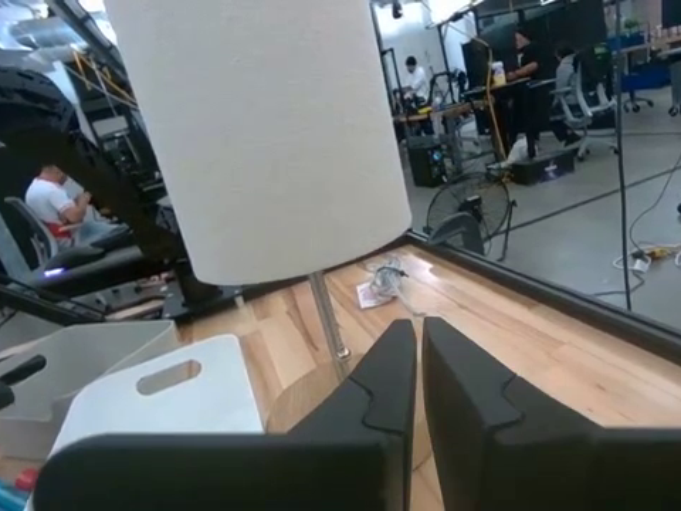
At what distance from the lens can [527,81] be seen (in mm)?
4593

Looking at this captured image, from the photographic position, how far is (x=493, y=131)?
4.883m

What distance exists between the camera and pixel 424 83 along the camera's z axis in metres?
5.370

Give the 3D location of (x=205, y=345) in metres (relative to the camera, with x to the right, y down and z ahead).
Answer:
(-0.128, 0.086, 0.448)

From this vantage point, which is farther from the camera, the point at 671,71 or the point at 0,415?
the point at 671,71

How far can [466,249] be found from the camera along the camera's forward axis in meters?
0.683

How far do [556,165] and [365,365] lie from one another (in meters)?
5.200

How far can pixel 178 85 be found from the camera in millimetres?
247

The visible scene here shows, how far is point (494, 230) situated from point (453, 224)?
2.376 metres

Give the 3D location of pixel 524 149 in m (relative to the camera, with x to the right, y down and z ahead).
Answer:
(1.987, -1.142, 4.824)

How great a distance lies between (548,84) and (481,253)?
15.342 ft

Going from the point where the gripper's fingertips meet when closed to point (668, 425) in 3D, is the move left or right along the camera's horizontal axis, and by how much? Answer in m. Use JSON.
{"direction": "right", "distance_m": 0.211}

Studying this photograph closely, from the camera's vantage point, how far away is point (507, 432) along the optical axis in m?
0.057

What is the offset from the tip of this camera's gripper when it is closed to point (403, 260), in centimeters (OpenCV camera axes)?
(8.6, -1.1, 64.2)

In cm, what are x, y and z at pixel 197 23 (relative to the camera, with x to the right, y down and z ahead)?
(-7.0, -11.5, 23.2)

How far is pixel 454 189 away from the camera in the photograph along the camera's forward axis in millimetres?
3074

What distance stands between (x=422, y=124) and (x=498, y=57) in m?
1.407

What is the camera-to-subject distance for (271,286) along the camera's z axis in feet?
2.578

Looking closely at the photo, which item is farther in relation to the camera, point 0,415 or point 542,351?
point 0,415

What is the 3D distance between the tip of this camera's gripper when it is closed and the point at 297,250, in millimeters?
160

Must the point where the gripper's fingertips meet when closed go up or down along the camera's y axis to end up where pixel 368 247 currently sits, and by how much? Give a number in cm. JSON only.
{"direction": "up", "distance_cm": 2.4}

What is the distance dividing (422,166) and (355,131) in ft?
18.664

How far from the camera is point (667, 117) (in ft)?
17.508

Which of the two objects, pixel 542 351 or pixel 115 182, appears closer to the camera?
pixel 542 351

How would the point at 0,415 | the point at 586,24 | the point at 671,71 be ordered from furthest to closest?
the point at 671,71 → the point at 586,24 → the point at 0,415

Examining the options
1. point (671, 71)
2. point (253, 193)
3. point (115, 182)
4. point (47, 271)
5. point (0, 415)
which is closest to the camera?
point (253, 193)

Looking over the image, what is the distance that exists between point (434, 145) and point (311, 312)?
17.311ft
